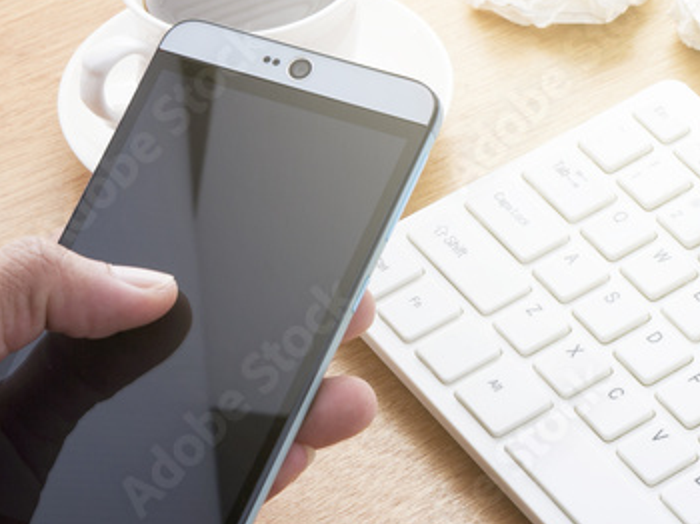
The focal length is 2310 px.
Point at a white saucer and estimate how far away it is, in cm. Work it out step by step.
Location: (367, 45)
Edge pixels: (63, 105), (439, 41)
Span in pixels = sqrt((439 - 63)^2 + (105 - 41)^2) = 381 px
Physical span ≈ 11.8 cm
Distance = focal length * physical span / span in pixels = 2310 * 11.8 / 381 = 71.5 cm
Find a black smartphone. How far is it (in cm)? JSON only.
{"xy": [207, 377], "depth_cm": 59.9}
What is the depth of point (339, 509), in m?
0.624
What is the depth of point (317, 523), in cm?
62.1
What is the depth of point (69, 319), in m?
0.594
